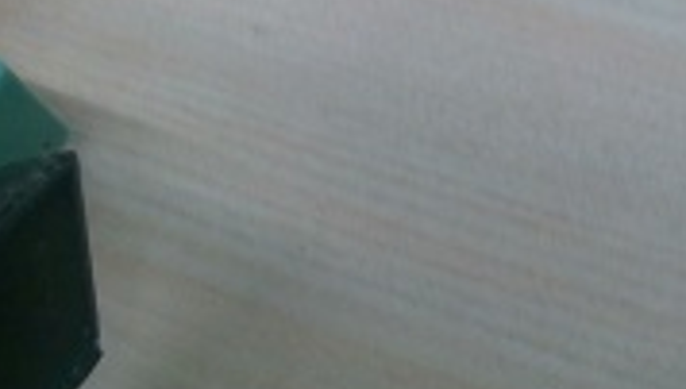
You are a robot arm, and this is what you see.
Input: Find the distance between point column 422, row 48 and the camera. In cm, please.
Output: 12 cm from the camera.
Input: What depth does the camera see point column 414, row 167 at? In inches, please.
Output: Its depth is about 5 in.
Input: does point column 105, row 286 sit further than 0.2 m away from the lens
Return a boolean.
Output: False
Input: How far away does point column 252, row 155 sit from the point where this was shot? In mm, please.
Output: It's about 119 mm away.
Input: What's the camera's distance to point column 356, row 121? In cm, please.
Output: Approximately 12 cm.
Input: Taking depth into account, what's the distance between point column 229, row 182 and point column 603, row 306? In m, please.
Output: I get 0.05 m.
